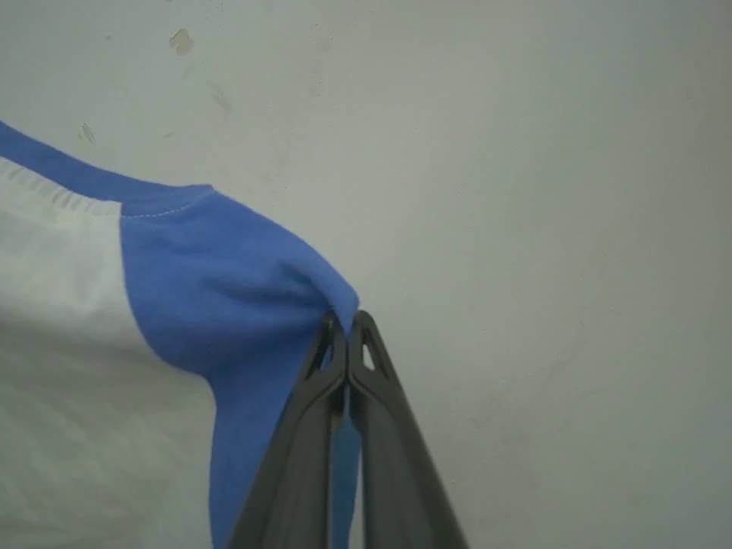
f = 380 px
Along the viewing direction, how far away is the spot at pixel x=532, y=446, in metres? 0.258 metres
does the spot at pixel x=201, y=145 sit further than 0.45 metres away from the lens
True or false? false
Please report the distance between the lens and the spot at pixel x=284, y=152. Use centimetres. 25.4 centimetres
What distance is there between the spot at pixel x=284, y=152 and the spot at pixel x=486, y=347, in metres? 0.188 metres
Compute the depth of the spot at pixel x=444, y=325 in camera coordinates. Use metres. 0.255 metres
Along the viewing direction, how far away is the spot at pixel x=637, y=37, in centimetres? 20.6 centimetres
